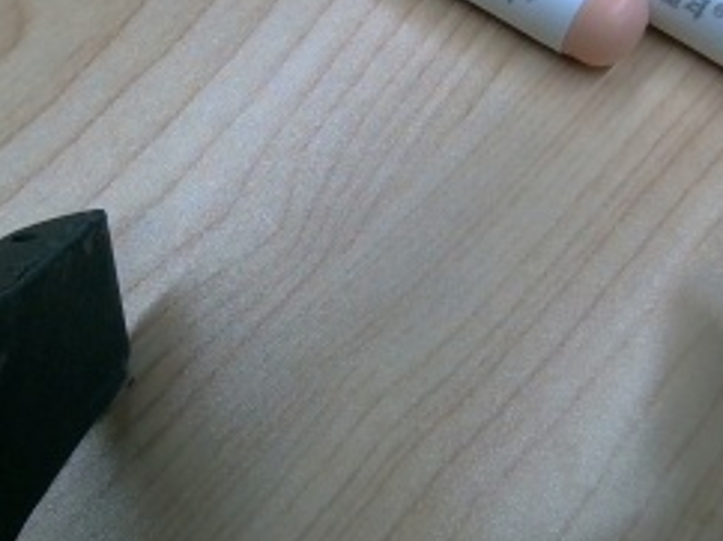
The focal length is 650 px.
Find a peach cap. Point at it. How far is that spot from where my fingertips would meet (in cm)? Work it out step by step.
Where the fingertips would meet: at (449, 266), depth ≈ 11.2 cm
Peach cap: at (607, 19), depth ≈ 10.4 cm
Ahead = object depth - fingertip depth = 10.4 - 11.2 = -0.8 cm
Right of the fingertips ≈ 2.5 cm
Down from the fingertips ≈ -4.0 cm
Distance = sqrt(ahead^2 + right^2 + down^2) = sqrt((-0.8)^2 + 2.5^2 + (-4.0)^2) = 4.8 cm
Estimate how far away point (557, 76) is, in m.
0.114
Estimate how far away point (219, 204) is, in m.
0.105
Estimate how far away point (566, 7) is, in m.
0.105
